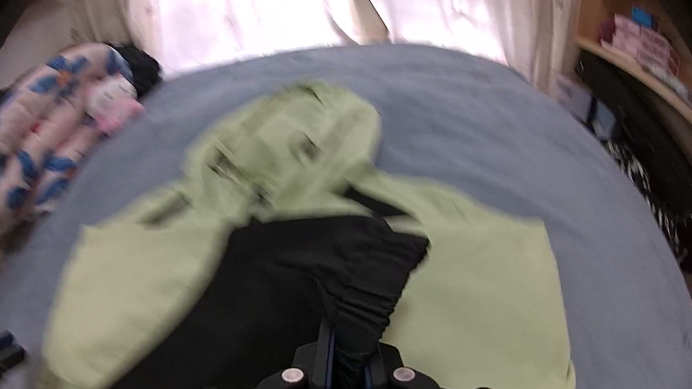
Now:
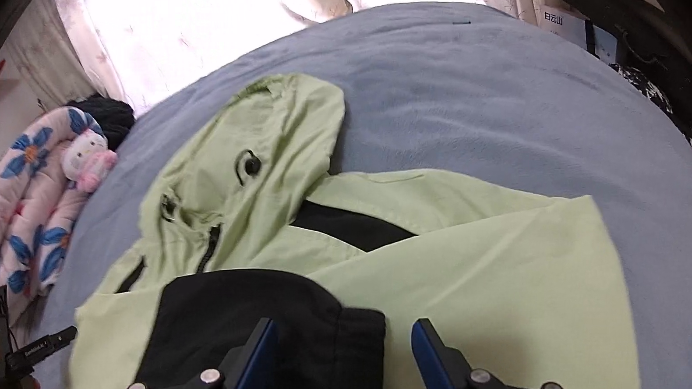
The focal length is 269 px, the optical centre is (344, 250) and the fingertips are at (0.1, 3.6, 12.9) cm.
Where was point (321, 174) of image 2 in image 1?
[361, 168]
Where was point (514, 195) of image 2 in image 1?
[490, 213]
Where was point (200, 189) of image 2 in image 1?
[255, 154]
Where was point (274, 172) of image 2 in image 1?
[325, 158]
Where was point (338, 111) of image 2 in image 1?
[375, 128]
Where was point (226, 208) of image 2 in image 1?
[279, 174]
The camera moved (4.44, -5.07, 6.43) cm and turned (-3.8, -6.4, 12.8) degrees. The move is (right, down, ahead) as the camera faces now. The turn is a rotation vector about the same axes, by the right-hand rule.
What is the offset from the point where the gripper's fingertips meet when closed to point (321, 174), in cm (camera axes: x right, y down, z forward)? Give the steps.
Same point in image 1: (361, 168)
Lens distortion: small
With the camera's turn undone = (361, 168) rotated by (3.8, 6.4, -12.8) degrees = (371, 142)
Shift in x = 371 − 321 = 50 px
Pixels from centre = 371 − 344 = 27 px
Depth = (focal length × move right − pixels from centre × move ahead) / shift = (269 × 4.44 − 27 × 6.43) / 50 = (1194.36 − 173.61) / 50 = 1020.75 / 50 = 20.4 cm
Right of the camera ≈ -1.8 cm
Down from the camera ≈ -6.0 cm
Offset = (right, down, depth) − fingertips = (-1.8, -6.0, 20.4) − (0.1, 3.6, 12.9) = (-1.9, -9.6, 7.5) cm
Would closing now pinch that exact spot? no
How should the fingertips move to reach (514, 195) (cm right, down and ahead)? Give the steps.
Same point in image 1: (490, 213)
Lens distortion: too large to triangulate
Depth ≈ 16.2 cm
Right of the camera ≈ 12.2 cm
Down from the camera ≈ -4.0 cm
Offset = (right, down, depth) − fingertips = (12.2, -4.0, 16.2) − (0.1, 3.6, 12.9) = (12.1, -7.6, 3.3) cm
Would closing now pinch that exact spot? no
